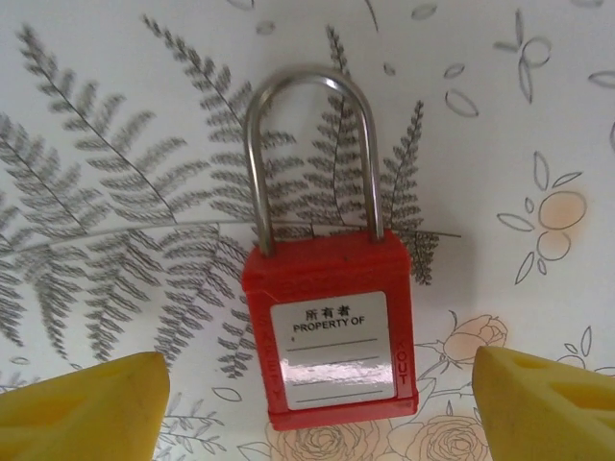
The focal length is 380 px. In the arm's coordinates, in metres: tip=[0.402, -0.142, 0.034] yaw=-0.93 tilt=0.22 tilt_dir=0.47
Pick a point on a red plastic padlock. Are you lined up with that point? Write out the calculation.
Red plastic padlock: at (332, 326)
Where the gripper would land: (317, 368)
Error right in the image ≈ 0.003 m
Error up in the image ≈ 0.012 m
Image right, in the arm's axes = (cos(yaw), sin(yaw)) = (cos(-0.93), sin(-0.93)) = (0.598, -0.802)
Image up, in the arm's axes = (-sin(yaw), cos(yaw)) = (0.802, 0.598)
Move = error right × image right + error up × image up = 0.003 × (0.598, -0.802) + 0.012 × (0.802, 0.598) = (0.011, 0.005) m
New position = tip + move = (0.402, -0.142) + (0.011, 0.005) = (0.413, -0.137) m
Length of the move = √(0.011² + 0.005²) = 0.012 m
Lined up (within 0.02 m)? 0.012 < 0.02, so yes
